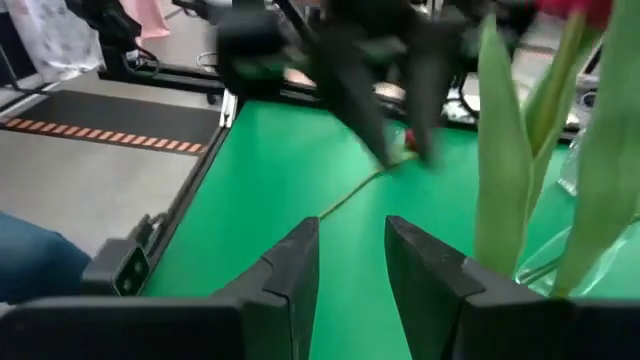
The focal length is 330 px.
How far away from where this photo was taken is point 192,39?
3195 millimetres

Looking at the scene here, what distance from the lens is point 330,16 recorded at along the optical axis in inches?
7.13

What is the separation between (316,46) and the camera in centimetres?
17.3

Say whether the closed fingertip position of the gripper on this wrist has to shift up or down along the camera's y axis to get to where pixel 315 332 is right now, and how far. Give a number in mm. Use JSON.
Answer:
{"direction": "down", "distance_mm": 121}

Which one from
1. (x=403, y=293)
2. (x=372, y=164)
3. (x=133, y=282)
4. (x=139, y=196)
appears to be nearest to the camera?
(x=403, y=293)

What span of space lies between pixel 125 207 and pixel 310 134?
129.6 cm

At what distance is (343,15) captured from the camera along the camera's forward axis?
0.589ft

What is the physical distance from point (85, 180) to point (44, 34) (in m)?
1.386

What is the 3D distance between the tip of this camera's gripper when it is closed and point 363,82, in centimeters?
9.2

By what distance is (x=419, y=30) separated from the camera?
7.05 inches

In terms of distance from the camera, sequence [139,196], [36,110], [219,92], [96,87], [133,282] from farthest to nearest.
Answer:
[96,87]
[36,110]
[139,196]
[219,92]
[133,282]

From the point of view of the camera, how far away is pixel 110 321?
3.4cm

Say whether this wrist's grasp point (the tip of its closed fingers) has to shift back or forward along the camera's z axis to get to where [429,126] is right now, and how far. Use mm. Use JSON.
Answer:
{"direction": "forward", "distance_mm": 54}

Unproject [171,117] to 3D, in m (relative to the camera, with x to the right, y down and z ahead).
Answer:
(-0.987, -0.401, 2.162)

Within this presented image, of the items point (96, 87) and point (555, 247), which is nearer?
point (555, 247)

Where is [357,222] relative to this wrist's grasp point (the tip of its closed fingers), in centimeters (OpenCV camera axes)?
(3.8, 3.8, 29.9)

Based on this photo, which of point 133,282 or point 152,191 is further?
point 152,191

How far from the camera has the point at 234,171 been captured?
46.2cm

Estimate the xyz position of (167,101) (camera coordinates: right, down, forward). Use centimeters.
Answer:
(-109.9, -55.1, 234.0)

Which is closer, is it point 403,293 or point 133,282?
point 403,293

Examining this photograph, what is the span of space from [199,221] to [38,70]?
2.775m

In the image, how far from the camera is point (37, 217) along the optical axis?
138.9 cm

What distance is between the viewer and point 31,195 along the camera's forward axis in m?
1.481

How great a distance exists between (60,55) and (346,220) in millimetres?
2931

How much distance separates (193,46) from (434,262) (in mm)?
3453

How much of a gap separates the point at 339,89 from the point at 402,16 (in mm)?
57

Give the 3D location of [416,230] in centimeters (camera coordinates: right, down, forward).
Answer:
(2.8, 1.5, 9.2)
